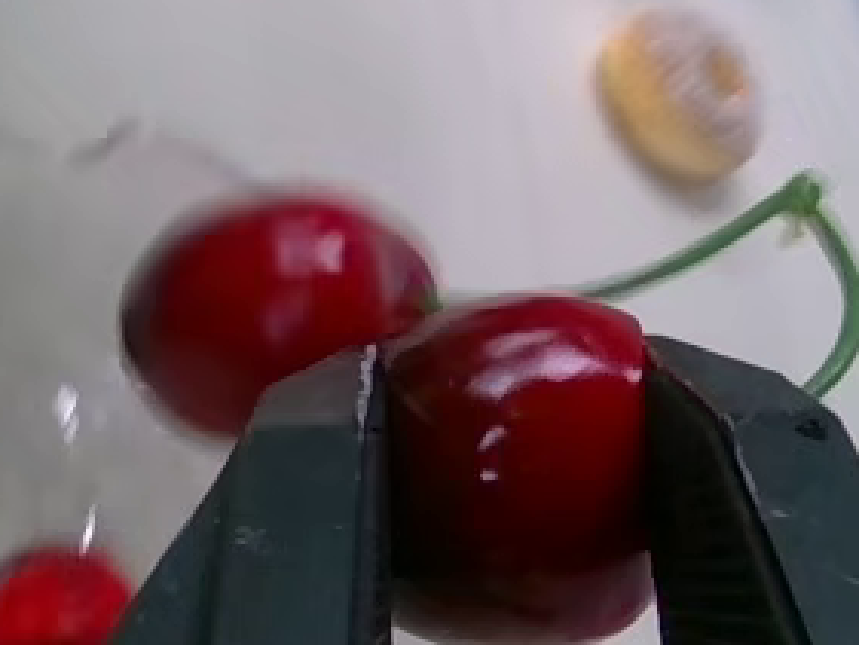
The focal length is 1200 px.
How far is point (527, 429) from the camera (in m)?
0.087
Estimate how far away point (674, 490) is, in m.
0.087
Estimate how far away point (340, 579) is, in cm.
6.6
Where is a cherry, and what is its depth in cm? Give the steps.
Location: (273, 282)
Endpoints: (140, 373), (383, 221)
Span in the image = √((383 − 140)² + (373 − 221)²) = 287 px
Actual span ≈ 2.7 cm
Distance = focal length × actual span / span in the image = 1200 × 2.7 / 287 = 11.3 cm
